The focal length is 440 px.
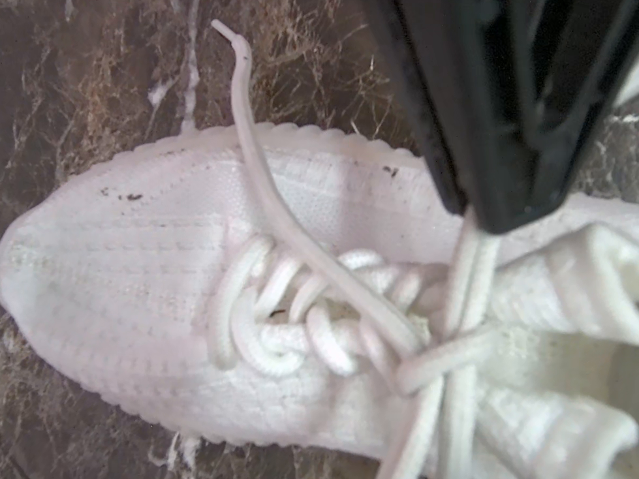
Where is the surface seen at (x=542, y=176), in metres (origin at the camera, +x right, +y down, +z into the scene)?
(0.033, -0.009, 0.063)

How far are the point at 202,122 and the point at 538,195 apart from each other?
13.4 centimetres

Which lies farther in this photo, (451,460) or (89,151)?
(89,151)

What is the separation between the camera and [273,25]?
0.168m

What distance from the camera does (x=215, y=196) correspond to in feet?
0.424

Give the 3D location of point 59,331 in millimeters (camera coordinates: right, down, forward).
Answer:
(-77, 26, 137)

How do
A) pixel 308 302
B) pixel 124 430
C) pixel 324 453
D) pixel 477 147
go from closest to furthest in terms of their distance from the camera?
1. pixel 477 147
2. pixel 308 302
3. pixel 324 453
4. pixel 124 430

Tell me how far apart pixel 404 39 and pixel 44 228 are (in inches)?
5.15

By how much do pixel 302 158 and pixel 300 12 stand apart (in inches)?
2.67

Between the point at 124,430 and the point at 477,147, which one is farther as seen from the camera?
the point at 124,430

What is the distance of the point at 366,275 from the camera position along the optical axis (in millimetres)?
95

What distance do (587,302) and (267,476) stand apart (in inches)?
4.65

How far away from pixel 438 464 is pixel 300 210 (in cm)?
7.1

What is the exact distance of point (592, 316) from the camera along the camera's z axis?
6.9cm

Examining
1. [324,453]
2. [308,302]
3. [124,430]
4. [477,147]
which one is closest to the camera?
[477,147]

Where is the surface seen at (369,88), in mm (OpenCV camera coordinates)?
(18, -48, 155)

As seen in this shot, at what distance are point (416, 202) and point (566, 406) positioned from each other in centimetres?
5.8

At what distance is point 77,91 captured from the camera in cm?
18.8

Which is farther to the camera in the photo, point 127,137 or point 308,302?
point 127,137

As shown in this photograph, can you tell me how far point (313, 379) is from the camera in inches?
3.96

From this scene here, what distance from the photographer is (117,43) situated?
18.5 cm

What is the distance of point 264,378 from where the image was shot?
105 mm

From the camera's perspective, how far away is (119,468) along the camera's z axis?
0.161 m
